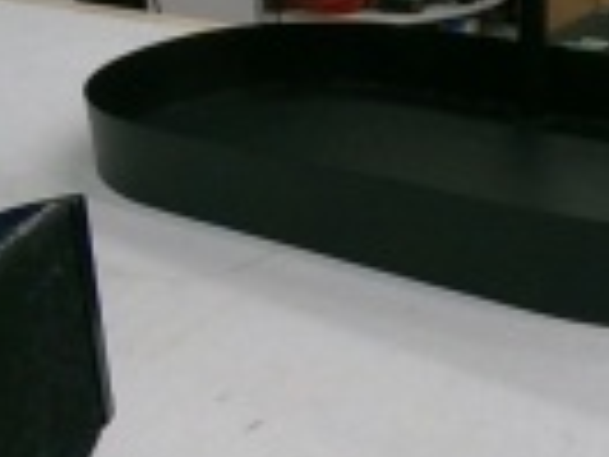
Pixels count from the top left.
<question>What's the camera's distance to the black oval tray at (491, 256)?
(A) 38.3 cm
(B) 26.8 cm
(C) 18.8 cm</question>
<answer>B</answer>
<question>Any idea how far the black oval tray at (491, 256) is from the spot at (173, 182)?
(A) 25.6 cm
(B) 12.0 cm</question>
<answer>B</answer>
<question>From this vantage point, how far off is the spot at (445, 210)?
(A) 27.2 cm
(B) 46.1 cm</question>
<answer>A</answer>
